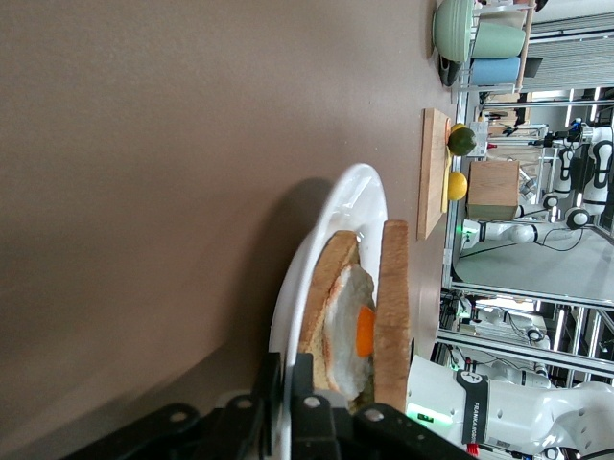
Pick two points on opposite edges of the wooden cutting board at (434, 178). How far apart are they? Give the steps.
Actual size ≈ 23.9 cm
Opposite edges: (431, 231), (438, 110)
Size in pixels = √((438 - 431)² + (231 - 110)²) = 121 px
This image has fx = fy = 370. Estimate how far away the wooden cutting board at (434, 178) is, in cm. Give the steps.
Depth = focal length × actual size / size in pixels = 370 × 23.9 / 121 = 73.1 cm
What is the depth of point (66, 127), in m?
0.10
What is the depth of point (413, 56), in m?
0.51
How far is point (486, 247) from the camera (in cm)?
236.9
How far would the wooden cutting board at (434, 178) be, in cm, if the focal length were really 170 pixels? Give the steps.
Depth = focal length × actual size / size in pixels = 170 × 23.9 / 121 = 33.6 cm
